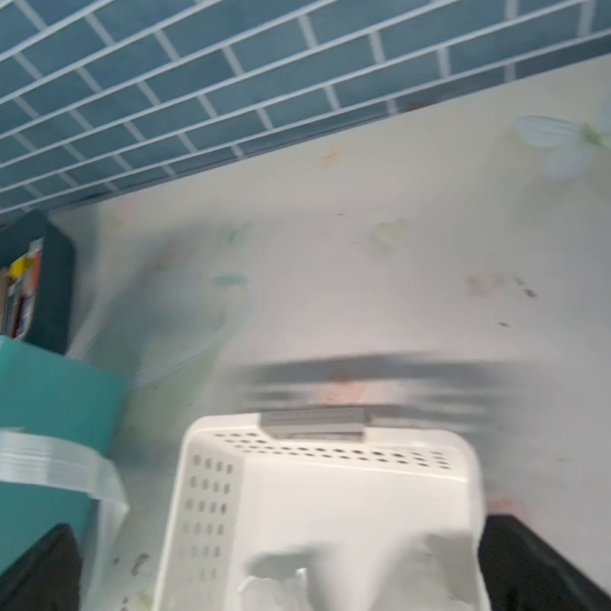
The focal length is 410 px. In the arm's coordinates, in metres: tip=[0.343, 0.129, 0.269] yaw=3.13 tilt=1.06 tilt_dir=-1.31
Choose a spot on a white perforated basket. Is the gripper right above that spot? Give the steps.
White perforated basket: pixel (322, 489)
Going straight down, the gripper lands at: (428, 554)
Gap right in the image ≈ -0.078 m
Gap up in the image ≈ 0.044 m
Image right, in the arm's axes = (cos(yaw), sin(yaw)) = (cos(3.13), sin(3.13)) = (-1.000, 0.012)
Image up, in the arm's axes = (-sin(yaw), cos(yaw)) = (-0.012, -1.000)
Move = gap right × image right + gap up × image up = -0.078 × (-1.000, 0.012) + 0.044 × (-0.012, -1.000) = (0.077, -0.045) m
Target = tip + move = (0.343, 0.129) + (0.077, -0.045) = (0.420, 0.084) m
Length of the move = √(0.077² + (-0.045)²) = 0.089 m
Lined up (within 0.02 m)? 0.089 ≥ 0.02, so no
